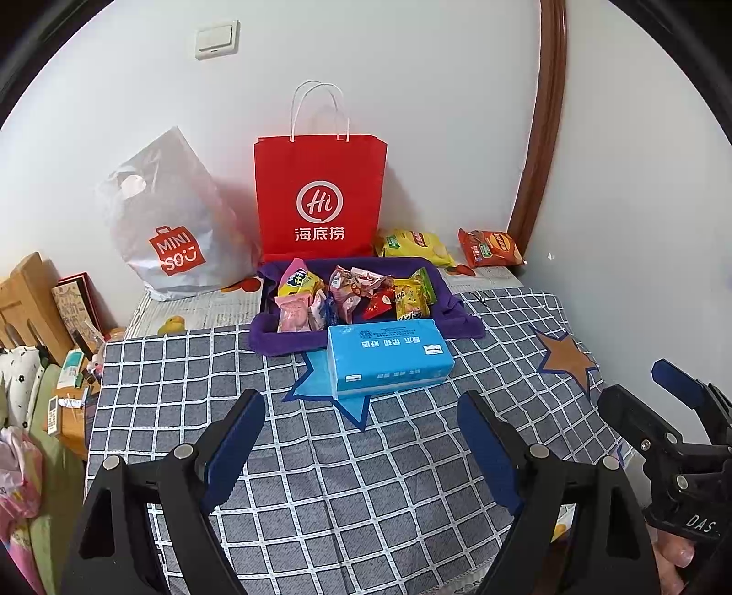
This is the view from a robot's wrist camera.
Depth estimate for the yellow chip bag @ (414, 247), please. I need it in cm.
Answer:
61.2cm
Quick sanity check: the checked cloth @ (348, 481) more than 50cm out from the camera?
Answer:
nope
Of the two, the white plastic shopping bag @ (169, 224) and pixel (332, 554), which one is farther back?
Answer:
the white plastic shopping bag @ (169, 224)
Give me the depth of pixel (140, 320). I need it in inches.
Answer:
16.8in
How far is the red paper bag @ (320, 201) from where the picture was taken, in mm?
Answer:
478mm
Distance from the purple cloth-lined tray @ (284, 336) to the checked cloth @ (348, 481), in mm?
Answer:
212mm
